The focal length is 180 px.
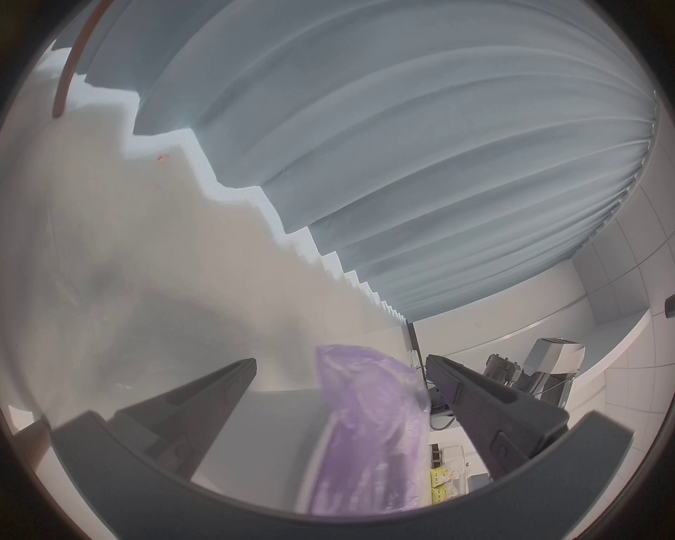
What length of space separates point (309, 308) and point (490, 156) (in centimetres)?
71.5

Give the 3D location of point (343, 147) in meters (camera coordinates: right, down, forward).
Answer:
(0.013, -0.291, 0.377)

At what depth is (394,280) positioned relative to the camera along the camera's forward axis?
105.9cm

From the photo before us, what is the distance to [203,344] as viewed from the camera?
0.745 feet

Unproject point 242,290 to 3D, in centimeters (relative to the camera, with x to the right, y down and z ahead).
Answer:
(-19.0, 3.8, 33.6)

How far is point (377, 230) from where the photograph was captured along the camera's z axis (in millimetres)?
559

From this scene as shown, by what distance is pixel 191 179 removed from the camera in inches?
11.20

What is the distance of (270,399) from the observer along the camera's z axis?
287 mm

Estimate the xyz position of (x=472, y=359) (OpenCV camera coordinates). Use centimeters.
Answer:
(182.5, 119.0, 196.9)

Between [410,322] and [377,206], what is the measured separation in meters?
2.385

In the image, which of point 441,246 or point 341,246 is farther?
point 441,246

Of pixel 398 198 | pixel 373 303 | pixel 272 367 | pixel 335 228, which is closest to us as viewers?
pixel 272 367

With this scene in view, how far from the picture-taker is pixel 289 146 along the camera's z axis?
1.075ft

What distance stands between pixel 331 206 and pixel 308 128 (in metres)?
0.190

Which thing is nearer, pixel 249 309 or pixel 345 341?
pixel 249 309

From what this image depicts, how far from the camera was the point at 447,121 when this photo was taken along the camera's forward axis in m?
0.299

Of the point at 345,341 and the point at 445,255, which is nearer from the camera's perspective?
the point at 345,341

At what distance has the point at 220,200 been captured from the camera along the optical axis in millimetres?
348

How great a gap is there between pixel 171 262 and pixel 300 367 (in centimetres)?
34.6

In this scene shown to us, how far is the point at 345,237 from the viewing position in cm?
58.9

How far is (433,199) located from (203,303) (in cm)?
61.3

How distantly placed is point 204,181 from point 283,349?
0.410 m

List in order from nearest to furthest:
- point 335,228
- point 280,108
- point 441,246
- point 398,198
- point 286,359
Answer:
point 280,108, point 286,359, point 398,198, point 335,228, point 441,246
